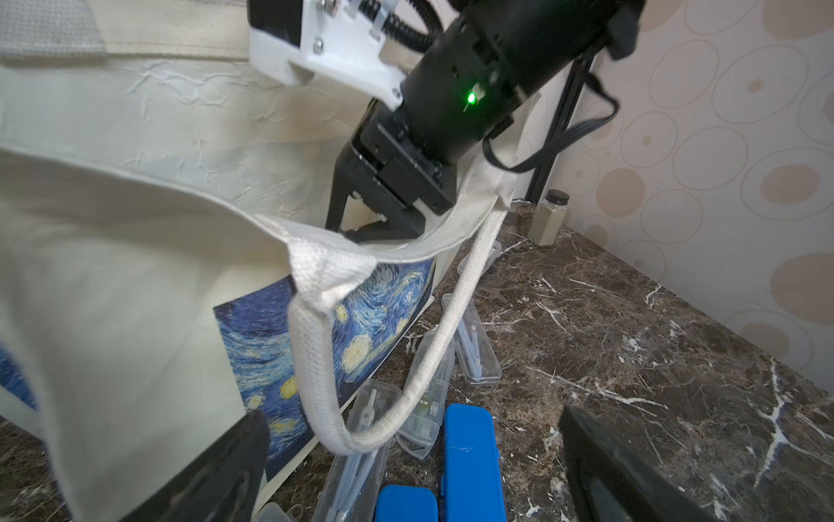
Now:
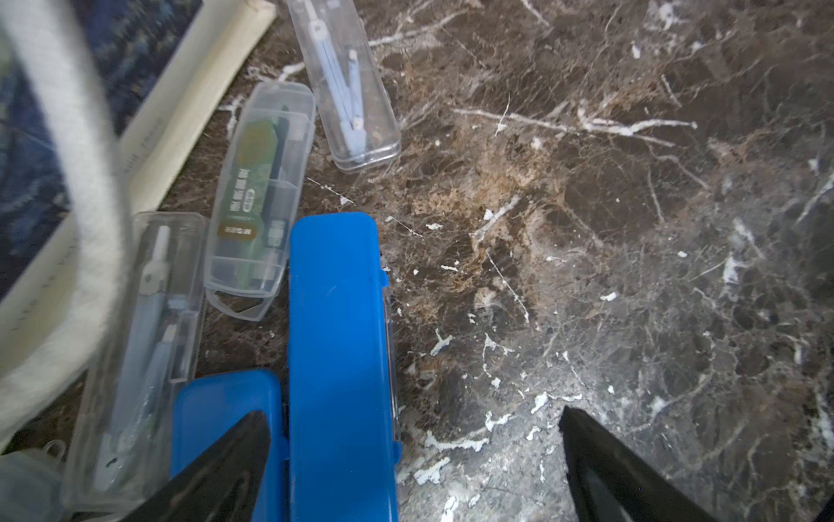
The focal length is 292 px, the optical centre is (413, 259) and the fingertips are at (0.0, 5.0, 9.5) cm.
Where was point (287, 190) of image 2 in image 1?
[442, 386]
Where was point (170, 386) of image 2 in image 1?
[374, 486]
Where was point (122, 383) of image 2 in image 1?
[343, 479]
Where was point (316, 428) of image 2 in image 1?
out of view
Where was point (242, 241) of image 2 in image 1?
[421, 408]
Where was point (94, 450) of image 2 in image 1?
[324, 516]
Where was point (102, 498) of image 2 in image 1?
out of view
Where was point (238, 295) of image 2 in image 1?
[409, 440]
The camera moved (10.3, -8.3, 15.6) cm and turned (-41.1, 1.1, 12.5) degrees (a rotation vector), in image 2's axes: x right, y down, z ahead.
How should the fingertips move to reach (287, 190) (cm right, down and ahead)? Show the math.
Same point in image 1: (442, 386)
Lens distortion: small
Without the rotation = (442, 386) rotated by (41.1, -1.1, -12.5) degrees = (438, 160)
Disparity in x = 438 - 287 = 151 px
Pixels from centre = 438 - 413 = 25 px
Depth = (focal length * move right - pixels from centre * move ahead) / disparity = (292 * 10.3 - 25 * 15.6) / 151 = (3007.6 - 390) / 151 = 2617.6 / 151 = 17.3 cm
Right of the camera: about -7.5 cm
Down from the camera: about -3.9 cm
From the fingertips = (right, down, depth) - fingertips = (-7.5, -3.9, 17.3) - (0.0, 5.0, 9.5) = (-7.5, -8.9, 7.8) cm
Between the fingers? no
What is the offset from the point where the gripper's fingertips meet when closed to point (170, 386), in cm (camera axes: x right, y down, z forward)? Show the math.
Same point in image 1: (374, 486)
Lens distortion: small
Without the rotation = (374, 486) rotated by (41.1, -1.1, -12.5) degrees = (396, 247)
Disparity in x = 396 - 170 = 226 px
Pixels from centre = 396 - 413 = -17 px
Depth = (focal length * move right - pixels from centre * move ahead) / disparity = (292 * 10.3 - (-17) * 15.6) / 226 = (3007.6 - (-265.2)) / 226 = 3272.8 / 226 = 14.5 cm
Right of the camera: about -12.1 cm
Down from the camera: about 5.9 cm
From the fingertips = (right, down, depth) - fingertips = (-12.1, 5.9, 14.5) - (0.0, 5.0, 9.5) = (-12.1, 0.9, 5.0) cm
Between the fingers? no
